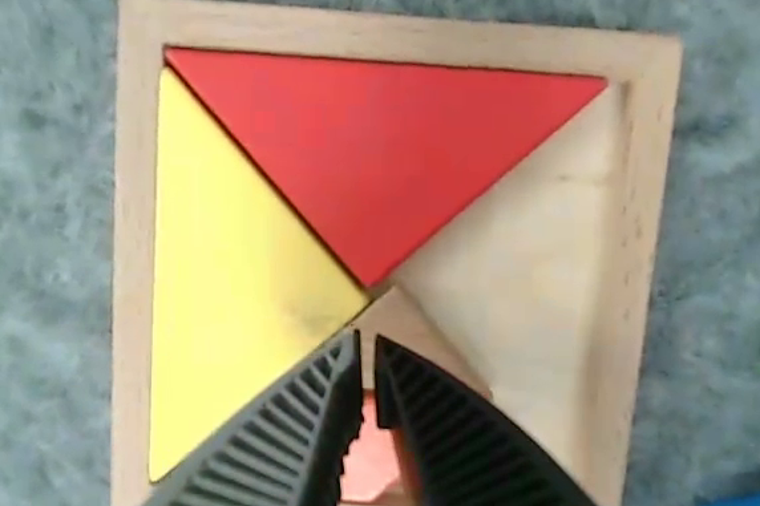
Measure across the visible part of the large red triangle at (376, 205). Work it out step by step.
True span ≈ 4.9 cm
Edges: (371, 286), (386, 62)
Span in pixels = √((386 - 371)² + (286 - 62)²) = 225 px
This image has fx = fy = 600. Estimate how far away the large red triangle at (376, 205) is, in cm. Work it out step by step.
Distance from the camera = focal length · true span / span in pixels = 600 · 4.9 / 225 = 13.1 cm
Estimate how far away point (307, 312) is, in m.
0.137
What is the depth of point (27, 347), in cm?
14.9
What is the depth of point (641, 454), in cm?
14.9
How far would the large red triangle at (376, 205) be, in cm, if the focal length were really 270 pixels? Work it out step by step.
Distance from the camera = focal length · true span / span in pixels = 270 · 4.9 / 225 = 5.9 cm
